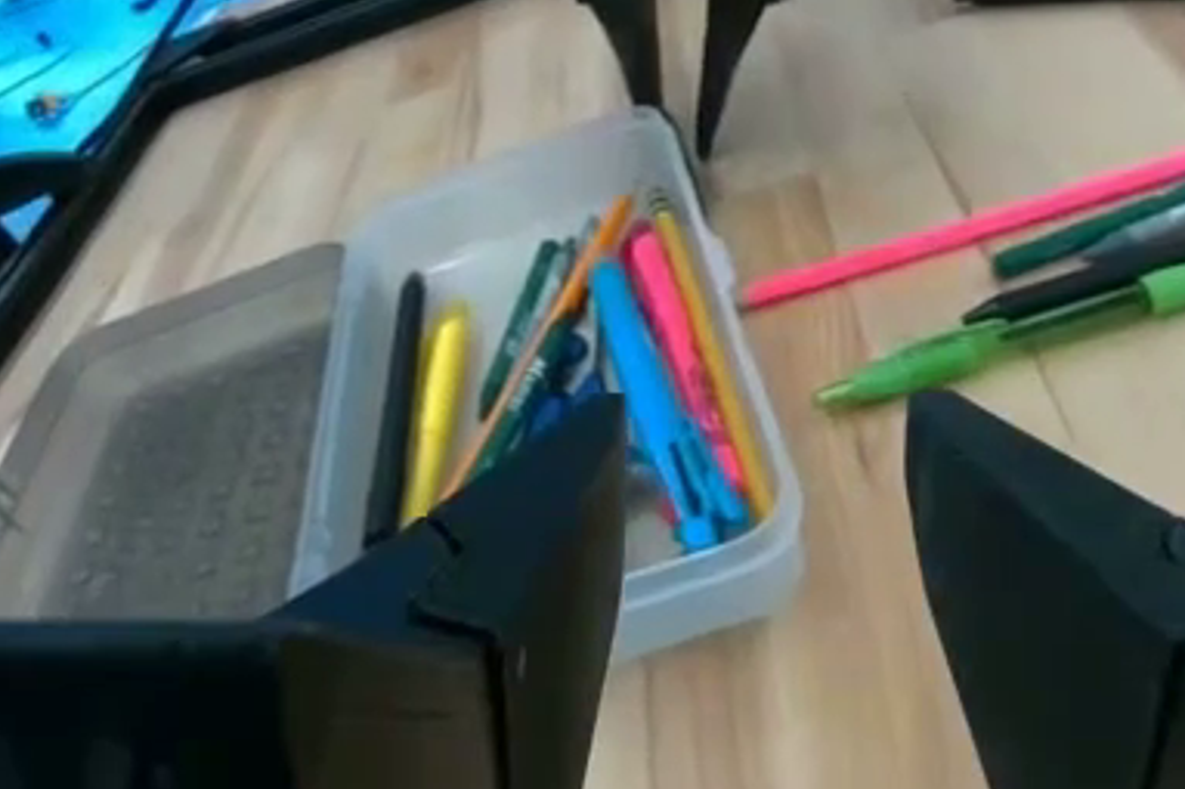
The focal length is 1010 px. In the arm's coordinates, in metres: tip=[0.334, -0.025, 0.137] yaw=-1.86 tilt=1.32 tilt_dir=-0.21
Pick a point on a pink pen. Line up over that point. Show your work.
Pink pen: at (651, 270)
Spot straight below the gripper: below the image
Error right in the image ≈ -0.060 m
Error up in the image ≈ 0.211 m
Image right, in the arm's axes = (cos(yaw), sin(yaw)) = (cos(-1.86), sin(-1.86)) = (-0.285, -0.958)
Image up, in the arm's axes = (-sin(yaw), cos(yaw)) = (0.958, -0.285)
Move = error right * image right + error up * image up = -0.060 * (-0.285, -0.958) + 0.211 * (0.958, -0.285) = (0.219, -0.003) m
Goal = tip + move = (0.334, -0.025) + (0.219, -0.003) = (0.553, -0.028) m
Length of the move = sqrt(0.219^2 + (-0.003)^2) = 0.219 m
Lined up before the move (within 0.02 m)? 0.219 >= 0.02, so no
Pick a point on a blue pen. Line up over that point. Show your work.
Blue pen: at (663, 428)
Spot straight below the gripper: below the image
Error right in the image ≈ -0.054 m
Error up in the image ≈ 0.132 m
Image right, in the arm's axes = (cos(yaw), sin(yaw)) = (cos(-1.86), sin(-1.86)) = (-0.285, -0.958)
Image up, in the arm's axes = (-sin(yaw), cos(yaw)) = (0.958, -0.285)
Move = error right * image right + error up * image up = -0.054 * (-0.285, -0.958) + 0.132 * (0.958, -0.285) = (0.142, 0.014) m
Goal = tip + move = (0.334, -0.025) + (0.142, 0.014) = (0.476, -0.011) m
Length of the move = sqrt(0.142^2 + 0.014^2) = 0.143 m
Lined up before the move (within 0.02 m)? 0.143 >= 0.02, so no
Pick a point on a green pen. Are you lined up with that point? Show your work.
Green pen: at (932, 363)
Spot straight below the gripper: below the image
Error right in the image ≈ 0.024 m
Error up in the image ≈ 0.144 m
Image right, in the arm's axes = (cos(yaw), sin(yaw)) = (cos(-1.86), sin(-1.86)) = (-0.285, -0.958)
Image up, in the arm's axes = (-sin(yaw), cos(yaw)) = (0.958, -0.285)
Move = error right * image right + error up * image up = 0.024 * (-0.285, -0.958) + 0.144 * (0.958, -0.285) = (0.131, -0.064) m
Goal = tip + move = (0.334, -0.025) + (0.131, -0.064) = (0.465, -0.089) m
Length of the move = sqrt(0.131^2 + (-0.064)^2) = 0.146 m
Lined up (within 0.02 m)? 0.146 >= 0.02, so no
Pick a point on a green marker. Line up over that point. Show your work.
Green marker: at (1068, 239)
Spot straight below the gripper: below the image
Error right in the image ≈ 0.075 m
Error up in the image ≈ 0.182 m
Image right, in the arm's axes = (cos(yaw), sin(yaw)) = (cos(-1.86), sin(-1.86)) = (-0.285, -0.958)
Image up, in the arm's axes = (-sin(yaw), cos(yaw)) = (0.958, -0.285)
Move = error right * image right + error up * image up = 0.075 * (-0.285, -0.958) + 0.182 * (0.958, -0.285) = (0.153, -0.124) m
Goal = tip + move = (0.334, -0.025) + (0.153, -0.124) = (0.487, -0.149) m
Length of the move = sqrt(0.153^2 + (-0.124)^2) = 0.197 m
Lined up before the move (within 0.02 m)? 0.197 >= 0.02, so no
